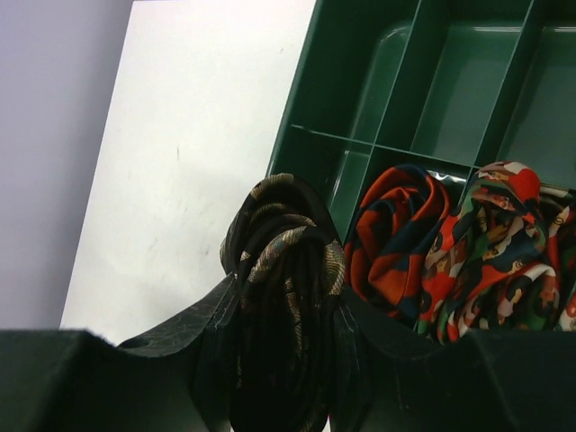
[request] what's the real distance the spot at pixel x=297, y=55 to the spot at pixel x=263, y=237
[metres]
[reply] The spot at pixel x=263, y=237 lies at a distance from the spot at pixel x=297, y=55 of about 0.283 m.
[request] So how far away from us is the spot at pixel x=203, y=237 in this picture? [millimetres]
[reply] The distance from the camera to the spot at pixel x=203, y=237 is 405 mm.
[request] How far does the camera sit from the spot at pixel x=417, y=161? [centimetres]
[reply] From the lens, the spot at pixel x=417, y=161 is about 22.2 cm away.
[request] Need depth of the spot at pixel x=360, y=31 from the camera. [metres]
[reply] Seen from the camera, the spot at pixel x=360, y=31 lies at a depth of 0.264 m.
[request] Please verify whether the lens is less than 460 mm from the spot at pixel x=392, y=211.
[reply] Yep.
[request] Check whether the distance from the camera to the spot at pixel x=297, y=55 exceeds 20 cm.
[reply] Yep.
